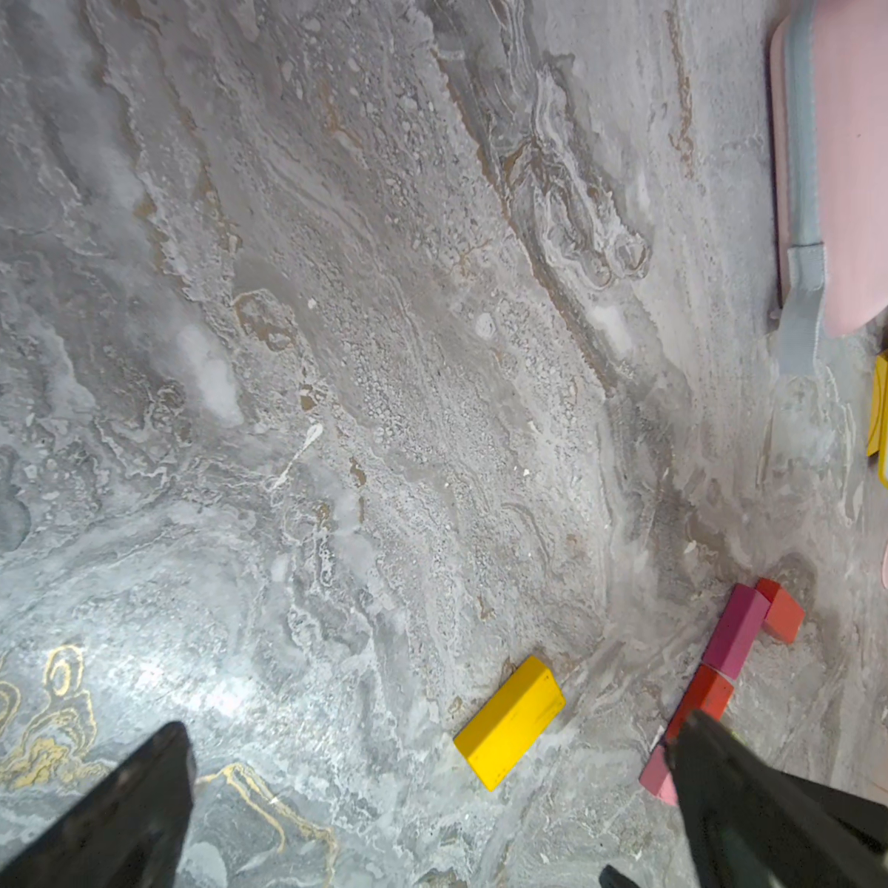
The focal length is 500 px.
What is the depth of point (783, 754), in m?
0.474
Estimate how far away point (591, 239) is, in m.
0.239
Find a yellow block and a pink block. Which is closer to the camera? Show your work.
Yellow block: at (504, 729), depth ≈ 24.8 cm
Pink block: at (746, 612), depth ≈ 35.4 cm
Compare the depths: 24.8 < 35.4
Closer to the camera: yellow block
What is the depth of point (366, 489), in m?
0.201
